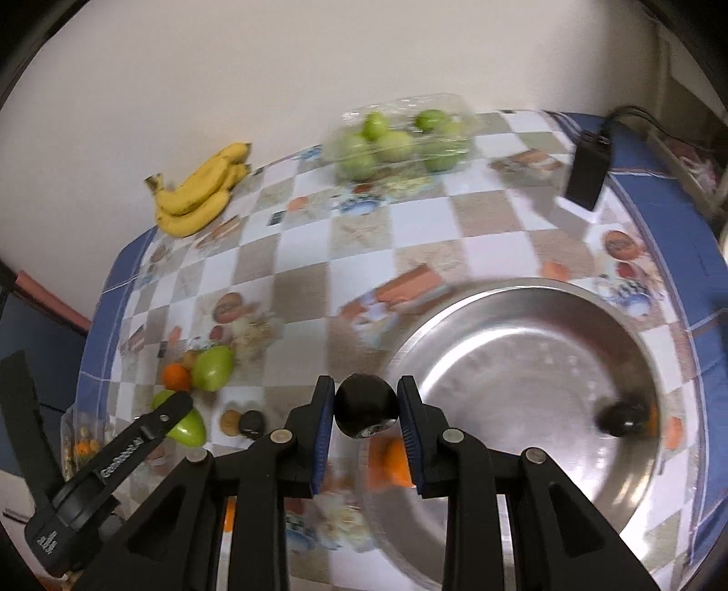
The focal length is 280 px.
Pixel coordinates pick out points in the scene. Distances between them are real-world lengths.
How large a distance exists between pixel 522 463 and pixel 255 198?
0.448m

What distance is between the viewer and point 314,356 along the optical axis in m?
0.242

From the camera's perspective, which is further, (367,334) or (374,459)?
(367,334)

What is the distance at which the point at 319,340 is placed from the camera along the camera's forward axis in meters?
0.248

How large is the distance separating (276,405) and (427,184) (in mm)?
280

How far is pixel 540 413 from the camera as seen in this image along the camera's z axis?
16.6cm

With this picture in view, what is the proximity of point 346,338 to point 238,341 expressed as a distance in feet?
0.411

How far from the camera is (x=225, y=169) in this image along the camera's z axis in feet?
1.206

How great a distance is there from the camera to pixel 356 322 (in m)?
0.244

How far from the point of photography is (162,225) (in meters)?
0.396

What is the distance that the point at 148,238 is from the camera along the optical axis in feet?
1.634

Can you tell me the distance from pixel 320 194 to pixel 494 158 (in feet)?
0.750

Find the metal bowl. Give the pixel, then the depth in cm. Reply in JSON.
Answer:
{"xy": [523, 346], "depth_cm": 18.9}

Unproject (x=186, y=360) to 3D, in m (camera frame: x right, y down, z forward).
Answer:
(-0.196, 0.053, 0.263)

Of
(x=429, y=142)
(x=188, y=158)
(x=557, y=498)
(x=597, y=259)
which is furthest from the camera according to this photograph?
(x=188, y=158)

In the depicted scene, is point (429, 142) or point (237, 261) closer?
point (429, 142)

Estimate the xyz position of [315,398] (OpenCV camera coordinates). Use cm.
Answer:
(-1.8, 3.2, 10.1)

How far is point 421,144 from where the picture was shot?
0.256 meters
